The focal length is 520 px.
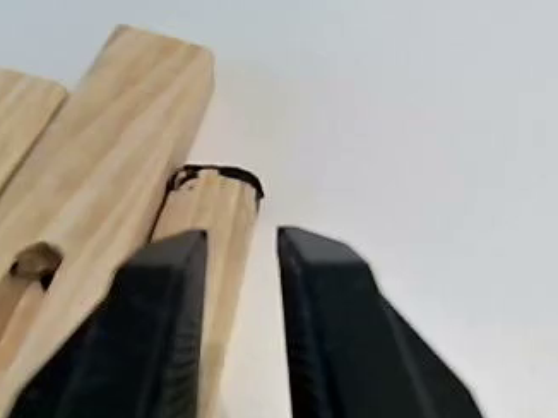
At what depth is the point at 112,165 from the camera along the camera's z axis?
133mm

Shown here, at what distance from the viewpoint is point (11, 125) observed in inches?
5.40

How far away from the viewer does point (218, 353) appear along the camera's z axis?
0.12 meters

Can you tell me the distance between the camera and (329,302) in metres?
0.07

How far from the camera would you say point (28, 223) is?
11.6 centimetres

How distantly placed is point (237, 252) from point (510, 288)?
0.249ft

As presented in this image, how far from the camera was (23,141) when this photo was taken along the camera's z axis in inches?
5.29

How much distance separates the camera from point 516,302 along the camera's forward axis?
0.476 ft

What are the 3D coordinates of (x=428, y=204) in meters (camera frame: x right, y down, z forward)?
(0.045, -0.001, 0.163)

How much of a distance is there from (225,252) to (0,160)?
0.06m

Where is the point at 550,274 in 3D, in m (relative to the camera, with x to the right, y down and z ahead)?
(0.074, 0.018, 0.152)

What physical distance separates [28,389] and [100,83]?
0.377 ft

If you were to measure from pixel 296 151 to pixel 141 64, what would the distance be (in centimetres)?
5.8

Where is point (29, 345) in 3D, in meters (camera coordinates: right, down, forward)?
(-0.049, 0.027, 0.097)

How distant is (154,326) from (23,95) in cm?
11.0

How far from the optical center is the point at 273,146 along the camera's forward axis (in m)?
0.17

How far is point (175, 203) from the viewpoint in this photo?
13.4 centimetres
